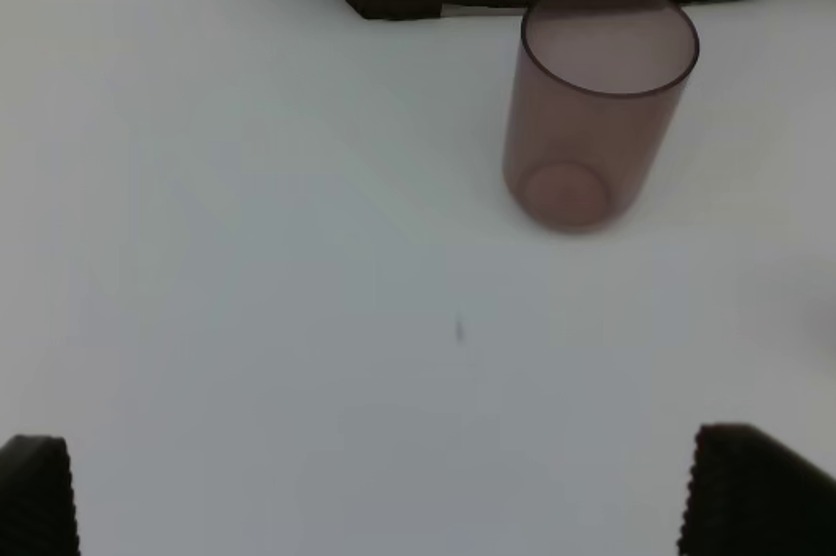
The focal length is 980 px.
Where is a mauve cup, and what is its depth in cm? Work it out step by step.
Position in the image: (610, 49)
Endpoints: (516, 72), (663, 136)
Size in pixels = √((663 − 516)² + (136 − 72)²) = 160 px
True size ≈ 6.5 cm
Distance = focal length × true size / size in pixels = 980 × 6.5 / 160 = 39.8 cm
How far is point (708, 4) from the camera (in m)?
0.547
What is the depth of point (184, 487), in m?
0.376
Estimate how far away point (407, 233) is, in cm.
45.3
